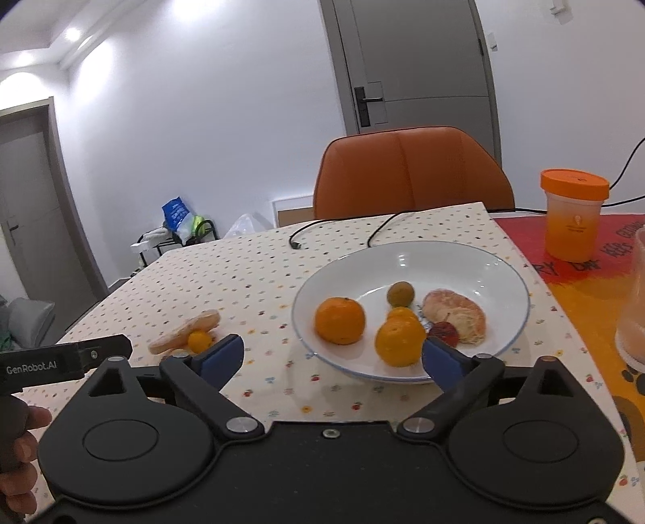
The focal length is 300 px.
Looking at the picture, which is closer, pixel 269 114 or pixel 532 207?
pixel 532 207

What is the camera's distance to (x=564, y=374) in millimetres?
64

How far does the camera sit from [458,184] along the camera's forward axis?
0.644 meters

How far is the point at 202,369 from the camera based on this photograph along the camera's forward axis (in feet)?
0.290

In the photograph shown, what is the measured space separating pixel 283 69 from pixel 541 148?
4.612 ft

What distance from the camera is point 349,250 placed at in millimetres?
434

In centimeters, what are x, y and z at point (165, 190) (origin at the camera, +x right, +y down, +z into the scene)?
(-119.6, -54.7, 189.4)

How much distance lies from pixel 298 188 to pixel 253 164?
1.059ft

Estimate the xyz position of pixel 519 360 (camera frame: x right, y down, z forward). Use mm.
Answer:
(147, 74, 193)

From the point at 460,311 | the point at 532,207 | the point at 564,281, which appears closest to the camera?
the point at 460,311

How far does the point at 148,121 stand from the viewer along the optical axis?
1.673 meters

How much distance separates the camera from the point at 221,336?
0.299 metres

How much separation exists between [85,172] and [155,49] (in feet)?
4.245

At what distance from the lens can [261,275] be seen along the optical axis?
0.417m

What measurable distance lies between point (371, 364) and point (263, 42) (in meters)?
1.850

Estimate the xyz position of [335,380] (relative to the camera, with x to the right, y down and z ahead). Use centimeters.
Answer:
(0.3, 8.9, 22.2)

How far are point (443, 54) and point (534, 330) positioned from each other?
1663 millimetres

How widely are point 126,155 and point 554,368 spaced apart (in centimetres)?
254.9

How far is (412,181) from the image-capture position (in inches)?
26.56

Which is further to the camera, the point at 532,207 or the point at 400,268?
the point at 532,207

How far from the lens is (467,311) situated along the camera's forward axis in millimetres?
226

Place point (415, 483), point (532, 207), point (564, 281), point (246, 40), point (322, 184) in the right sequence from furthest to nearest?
1. point (246, 40)
2. point (532, 207)
3. point (322, 184)
4. point (564, 281)
5. point (415, 483)
